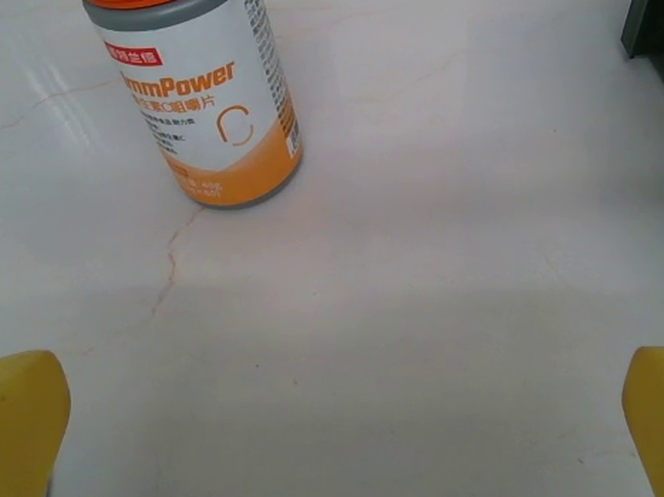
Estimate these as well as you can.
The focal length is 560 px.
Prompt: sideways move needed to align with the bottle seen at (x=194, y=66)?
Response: 4.4 centimetres left.

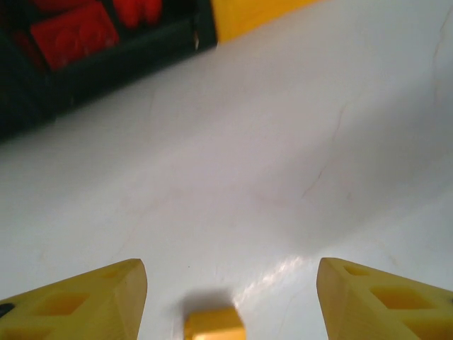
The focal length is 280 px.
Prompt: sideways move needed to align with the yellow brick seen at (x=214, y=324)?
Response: 1.1 centimetres left.

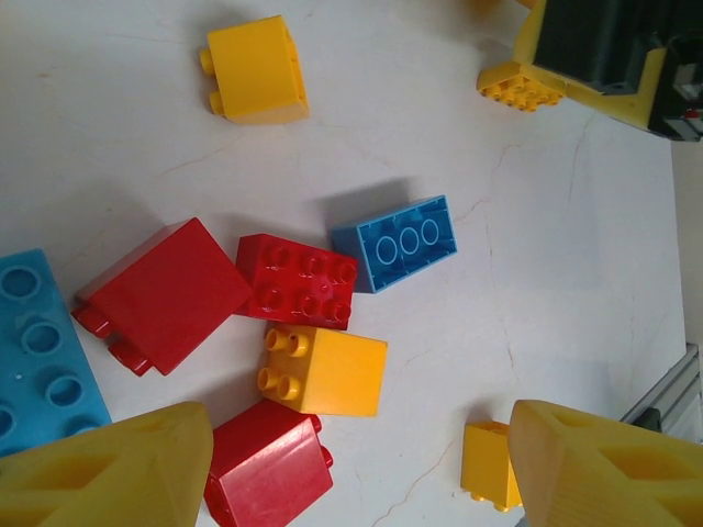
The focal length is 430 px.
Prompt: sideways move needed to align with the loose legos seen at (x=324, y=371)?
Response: 1.2 centimetres left.

